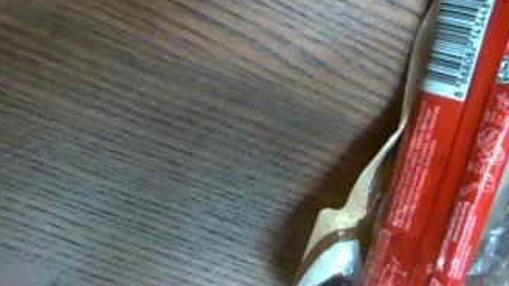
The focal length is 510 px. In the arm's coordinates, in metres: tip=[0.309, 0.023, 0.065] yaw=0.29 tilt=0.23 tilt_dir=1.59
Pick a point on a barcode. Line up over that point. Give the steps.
Barcode: pixel (464, 3)
Spot straight below the gripper: (227, 134)
Error right in the picture ≈ 0.070 m
Error up in the picture ≈ 0.045 m
Picture right, in the arm's axes = (cos(yaw), sin(yaw)) = (cos(0.29), sin(0.29)) = (0.958, 0.286)
Picture up, in the arm's axes = (-sin(yaw), cos(yaw)) = (-0.286, 0.958)
Move = error right · picture right + error up · picture up = 0.070 · (0.958, 0.286) + 0.045 · (-0.286, 0.958) = (0.054, 0.063) m
Goal = tip + move = (0.309, 0.023) + (0.054, 0.063) = (0.363, 0.086) m
Length of the move = √(0.054² + 0.063²) = 0.083 m
Lined up before the move (within 0.02 m)? 0.083 ≥ 0.02, so no
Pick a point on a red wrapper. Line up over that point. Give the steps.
Red wrapper: pixel (502, 0)
Spot straight below the gripper: (227, 134)
Error right in the picture ≈ 0.079 m
Error up in the picture ≈ 0.046 m
Picture right, in the arm's axes = (cos(yaw), sin(yaw)) = (cos(0.29), sin(0.29)) = (0.958, 0.286)
Picture up, in the arm's axes = (-sin(yaw), cos(yaw)) = (-0.286, 0.958)
Move = error right · picture right + error up · picture up = 0.079 · (0.958, 0.286) + 0.046 · (-0.286, 0.958) = (0.063, 0.067) m
Goal = tip + move = (0.309, 0.023) + (0.063, 0.067) = (0.372, 0.090) m
Length of the move = √(0.063² + 0.067²) = 0.092 m
Lined up before the move (within 0.02 m)? 0.092 ≥ 0.02, so no
